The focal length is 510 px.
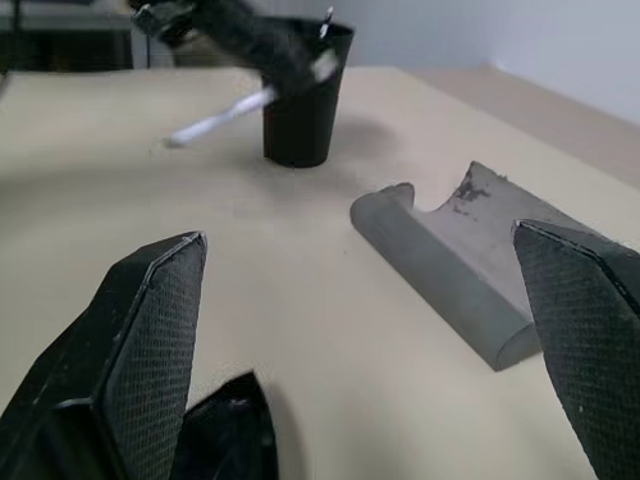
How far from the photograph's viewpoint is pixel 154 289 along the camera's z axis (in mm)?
74

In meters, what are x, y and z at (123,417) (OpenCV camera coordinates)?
(-0.024, 0.022, 0.062)

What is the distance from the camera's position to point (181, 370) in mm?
83

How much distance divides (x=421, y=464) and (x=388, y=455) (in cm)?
1.4

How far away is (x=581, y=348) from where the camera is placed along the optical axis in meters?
0.078

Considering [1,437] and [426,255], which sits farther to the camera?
[426,255]

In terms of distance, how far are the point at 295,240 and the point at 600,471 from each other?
289mm

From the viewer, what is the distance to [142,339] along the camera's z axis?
6.8cm

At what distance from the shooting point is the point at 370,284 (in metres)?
0.323

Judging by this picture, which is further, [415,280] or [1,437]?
[415,280]

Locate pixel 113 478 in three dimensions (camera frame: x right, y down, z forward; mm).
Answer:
(-26, 30, 63)

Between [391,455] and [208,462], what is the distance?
0.078 m

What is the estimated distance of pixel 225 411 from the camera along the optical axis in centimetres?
20.5

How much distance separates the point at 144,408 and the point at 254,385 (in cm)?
15.2

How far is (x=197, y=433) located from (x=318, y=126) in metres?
0.291

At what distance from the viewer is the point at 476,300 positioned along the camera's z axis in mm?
275

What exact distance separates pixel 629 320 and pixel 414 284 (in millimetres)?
248

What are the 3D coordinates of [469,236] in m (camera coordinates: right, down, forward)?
(0.111, -0.003, 0.379)

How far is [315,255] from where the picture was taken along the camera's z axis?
1.128ft

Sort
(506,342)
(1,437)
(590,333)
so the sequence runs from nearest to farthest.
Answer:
(1,437)
(590,333)
(506,342)

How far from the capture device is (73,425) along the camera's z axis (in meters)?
0.058

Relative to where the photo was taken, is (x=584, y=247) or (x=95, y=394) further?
(x=584, y=247)

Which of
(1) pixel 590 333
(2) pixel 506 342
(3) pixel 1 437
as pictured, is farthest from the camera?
(2) pixel 506 342
